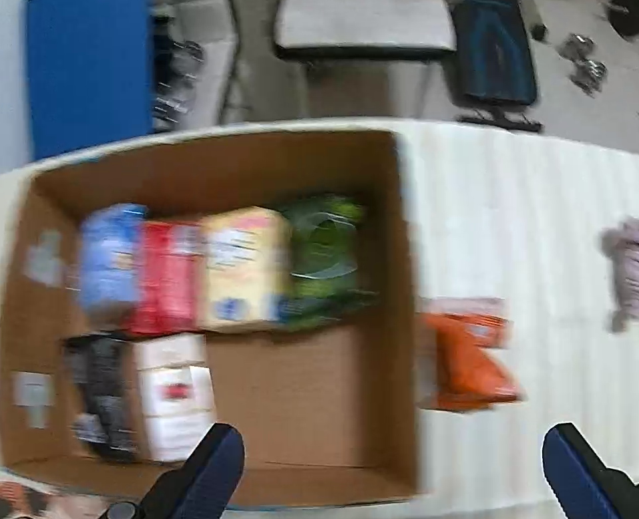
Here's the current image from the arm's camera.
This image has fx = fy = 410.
Which one is deeper in the image, the point at [211, 504] or the point at [372, 173]? Format: JSON
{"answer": "point at [372, 173]"}
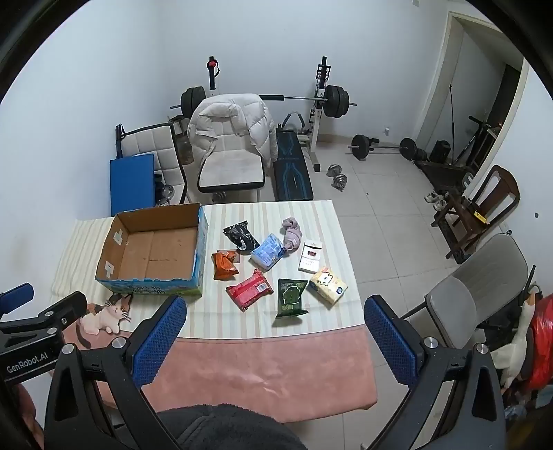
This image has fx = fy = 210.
Which one is deeper in the image, the point at [242, 318] or the point at [396, 84]? Format: JSON
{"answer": "point at [396, 84]"}
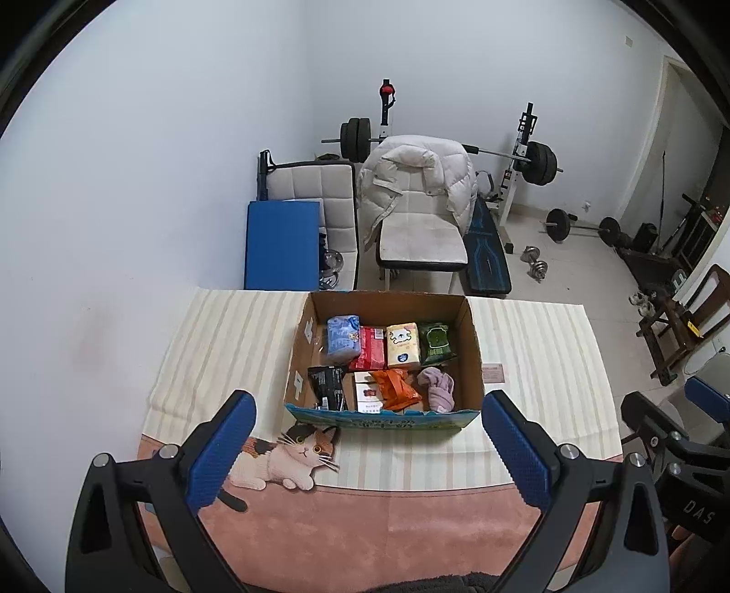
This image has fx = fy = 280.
Which one is deeper in the image, the point at [375, 83] or the point at [234, 411]? Format: JSON
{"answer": "point at [375, 83]"}
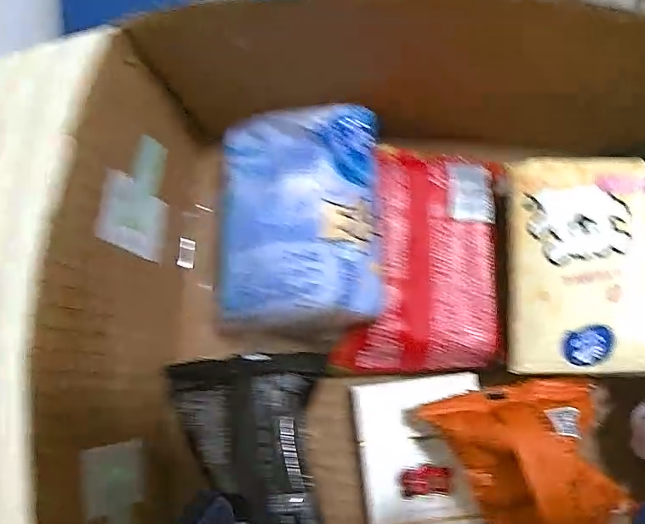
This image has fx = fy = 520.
Which one is deeper in the image, the point at [597, 67] or the point at [130, 404]? Format: JSON
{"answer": "point at [130, 404]"}
